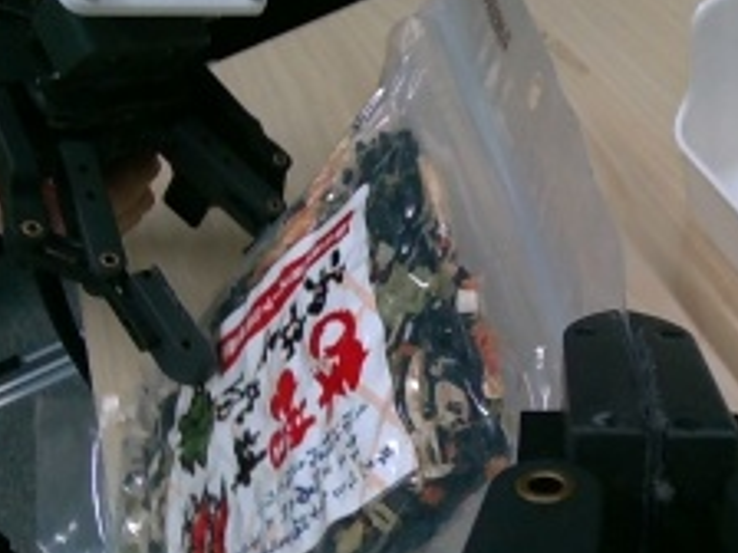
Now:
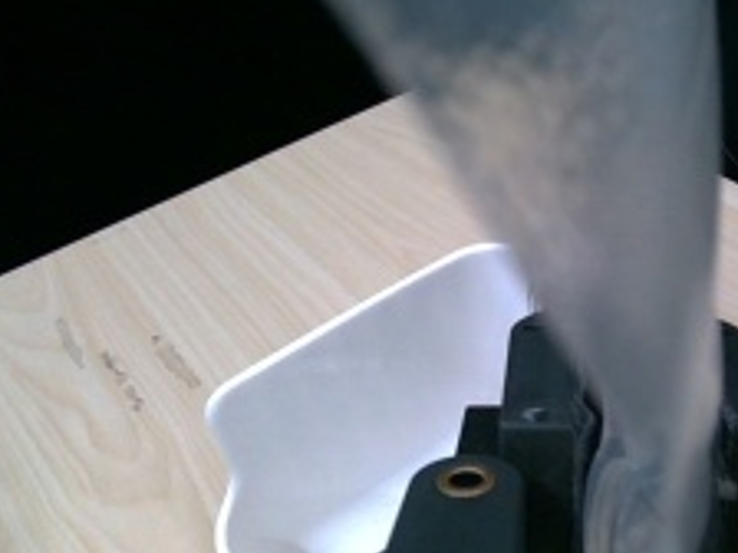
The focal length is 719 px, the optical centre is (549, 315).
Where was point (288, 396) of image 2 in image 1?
out of view
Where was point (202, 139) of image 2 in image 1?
out of view
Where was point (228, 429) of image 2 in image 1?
[704, 40]
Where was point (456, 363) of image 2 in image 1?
out of view
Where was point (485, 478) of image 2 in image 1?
on the gripper
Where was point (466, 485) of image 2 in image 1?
on the gripper
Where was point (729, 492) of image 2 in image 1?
on the gripper
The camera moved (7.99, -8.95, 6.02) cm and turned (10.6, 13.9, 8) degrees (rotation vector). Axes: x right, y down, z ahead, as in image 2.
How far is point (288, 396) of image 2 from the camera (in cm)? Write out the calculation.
Match in image 1: out of view, so can't triangulate
Depth by eye ≈ 23.5 cm
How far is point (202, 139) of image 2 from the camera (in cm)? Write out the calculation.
Match in image 1: out of view, so can't triangulate
Depth by eye ≈ 57.5 cm
